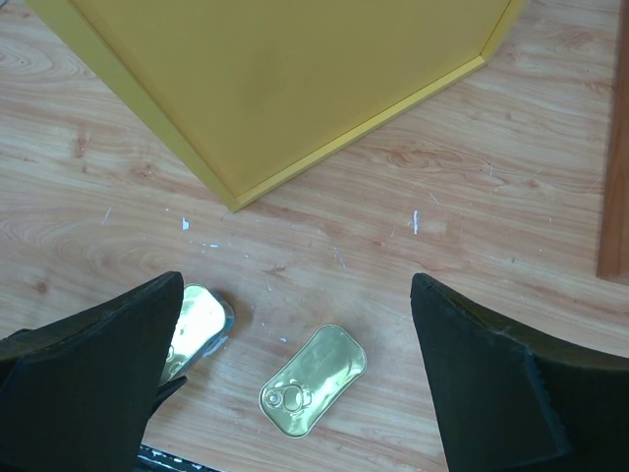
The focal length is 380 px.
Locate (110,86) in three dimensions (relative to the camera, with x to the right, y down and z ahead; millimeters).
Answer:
(-100, -73, 188)

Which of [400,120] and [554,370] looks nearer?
[554,370]

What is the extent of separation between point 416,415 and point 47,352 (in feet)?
1.204

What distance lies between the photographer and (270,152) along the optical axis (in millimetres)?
361

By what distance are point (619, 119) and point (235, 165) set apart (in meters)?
0.414

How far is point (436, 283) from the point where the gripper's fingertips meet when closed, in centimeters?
5.3

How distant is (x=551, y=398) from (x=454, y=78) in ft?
1.438

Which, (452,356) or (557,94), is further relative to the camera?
(557,94)

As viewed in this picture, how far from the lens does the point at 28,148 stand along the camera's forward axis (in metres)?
0.456

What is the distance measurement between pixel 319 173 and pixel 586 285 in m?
0.301

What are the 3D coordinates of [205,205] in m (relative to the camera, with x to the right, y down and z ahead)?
(-0.119, -0.032, 0.429)

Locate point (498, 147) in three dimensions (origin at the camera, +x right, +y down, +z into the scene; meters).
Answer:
(0.209, -0.095, 0.424)

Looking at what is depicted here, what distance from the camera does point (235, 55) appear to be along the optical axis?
0.727 feet

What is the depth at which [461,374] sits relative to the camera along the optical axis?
0.101m

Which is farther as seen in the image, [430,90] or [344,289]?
[430,90]

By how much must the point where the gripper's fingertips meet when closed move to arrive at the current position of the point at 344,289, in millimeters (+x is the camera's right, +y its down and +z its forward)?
(41, 39, 252)

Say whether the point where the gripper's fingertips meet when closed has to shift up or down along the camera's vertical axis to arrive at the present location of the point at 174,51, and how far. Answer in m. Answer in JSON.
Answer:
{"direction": "up", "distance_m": 0.113}

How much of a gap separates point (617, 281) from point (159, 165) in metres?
0.504

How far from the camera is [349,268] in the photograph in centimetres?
40.5

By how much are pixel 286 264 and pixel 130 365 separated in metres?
0.302

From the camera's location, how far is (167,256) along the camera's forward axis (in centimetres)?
41.9

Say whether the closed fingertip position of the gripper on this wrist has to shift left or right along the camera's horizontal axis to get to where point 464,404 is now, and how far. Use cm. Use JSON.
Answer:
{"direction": "right", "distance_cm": 4.6}

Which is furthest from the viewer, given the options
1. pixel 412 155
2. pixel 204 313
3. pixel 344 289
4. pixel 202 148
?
pixel 412 155

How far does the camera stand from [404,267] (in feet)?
1.320

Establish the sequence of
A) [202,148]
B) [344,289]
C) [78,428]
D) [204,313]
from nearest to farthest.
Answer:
[78,428] < [202,148] < [204,313] < [344,289]

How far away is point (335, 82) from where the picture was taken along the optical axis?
313 millimetres

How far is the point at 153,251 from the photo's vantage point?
421 mm
